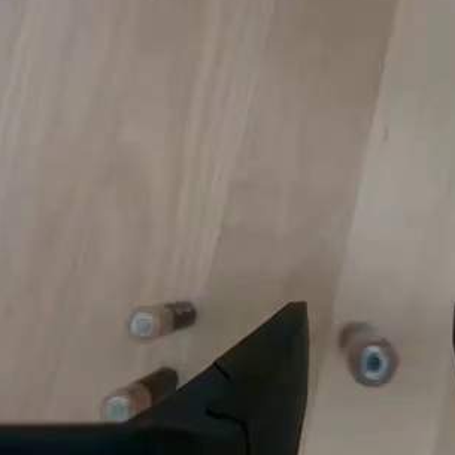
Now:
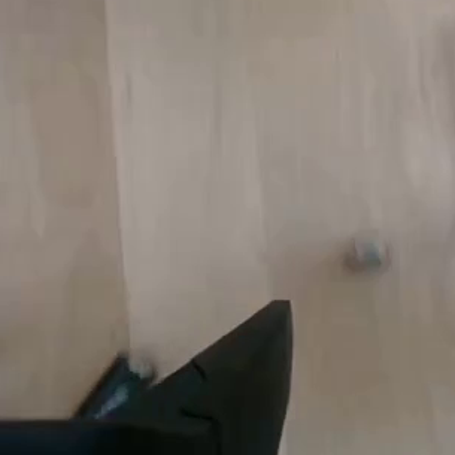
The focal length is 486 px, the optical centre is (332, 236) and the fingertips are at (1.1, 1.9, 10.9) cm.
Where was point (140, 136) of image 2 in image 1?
[383, 179]
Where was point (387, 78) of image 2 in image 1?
out of view
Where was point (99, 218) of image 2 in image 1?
[330, 234]
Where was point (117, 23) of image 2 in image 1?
[390, 82]
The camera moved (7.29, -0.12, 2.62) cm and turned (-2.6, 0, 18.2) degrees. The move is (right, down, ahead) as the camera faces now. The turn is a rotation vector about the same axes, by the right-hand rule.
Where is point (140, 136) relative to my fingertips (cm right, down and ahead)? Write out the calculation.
In image 1: (383, 179)
Lens distortion: small
With the camera's turn undone = (383, 179) rotated by (2.6, 0, -18.2) degrees = (359, 144)
Shift in x = 359 - 140 = 219 px
Pixels from centre = 359 - 332 = 27 px
Depth = (focal length × move right - pixels from centre × move ahead) / shift = (486 × 7.29 - 27 × 2.62) / 219 = (3542.94 - 70.74) / 219 = 3472.2 / 219 = 15.9 cm
Right of the camera = (x - centre x) × depth / focal length = (140 - 332) × 15.9 / 486 = -6.3 cm
Down from the camera = (y - centre y) × depth / focal length = (136 - 236) × 15.9 / 486 = -3.3 cm
From the fingertips = (right, down, depth) - fingertips = (-6.3, -3.3, 15.9) - (1.1, 1.9, 10.9) = (-7.4, -5.2, 5.0) cm
Between the fingers? no
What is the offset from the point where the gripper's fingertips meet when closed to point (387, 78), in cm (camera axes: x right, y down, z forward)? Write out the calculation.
In image 1: out of view, so can't triangulate
Depth ≈ 16.0 cm
Right of the camera = (x - centre x) × depth / focal length = (387 - 332) × 16.0 / 486 = 1.8 cm
Down from the camera = (y - centre y) × depth / focal length = (78 - 236) × 16.0 / 486 = -5.2 cm
From the fingertips = (right, down, depth) - fingertips = (1.8, -5.2, 16.0) - (1.1, 1.9, 10.9) = (0.7, -7.1, 5.1) cm
Between the fingers? no
